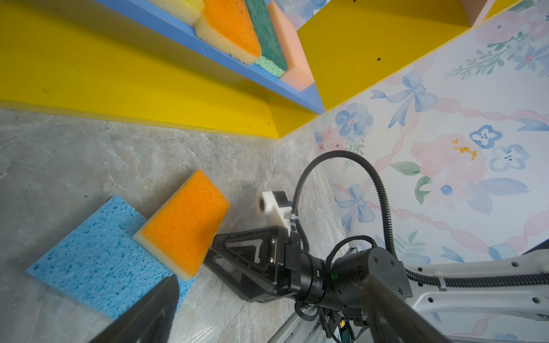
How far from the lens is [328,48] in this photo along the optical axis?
16.79 inches

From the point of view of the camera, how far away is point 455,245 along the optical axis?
59.2 centimetres

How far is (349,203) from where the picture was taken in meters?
0.783

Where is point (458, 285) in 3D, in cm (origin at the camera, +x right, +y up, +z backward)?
(23.2, -12.6, -23.6)

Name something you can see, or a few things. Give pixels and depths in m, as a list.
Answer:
- blue sponge (98,255): 0.167 m

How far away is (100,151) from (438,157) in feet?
2.740

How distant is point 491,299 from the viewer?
22.1 centimetres

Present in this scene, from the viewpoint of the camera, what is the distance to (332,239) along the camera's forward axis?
0.610 metres

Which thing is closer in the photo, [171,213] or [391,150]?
[171,213]

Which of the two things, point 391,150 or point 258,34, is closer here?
point 258,34

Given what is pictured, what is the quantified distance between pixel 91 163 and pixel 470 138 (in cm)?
87.6

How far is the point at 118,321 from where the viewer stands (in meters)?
0.065

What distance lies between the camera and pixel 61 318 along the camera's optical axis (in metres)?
0.151

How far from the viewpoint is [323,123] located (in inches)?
33.70

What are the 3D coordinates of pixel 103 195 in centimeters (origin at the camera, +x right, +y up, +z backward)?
(-17.0, -1.8, -19.5)

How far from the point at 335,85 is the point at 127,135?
1.307 feet

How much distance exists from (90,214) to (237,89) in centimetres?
33.3

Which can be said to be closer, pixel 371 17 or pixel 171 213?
pixel 171 213
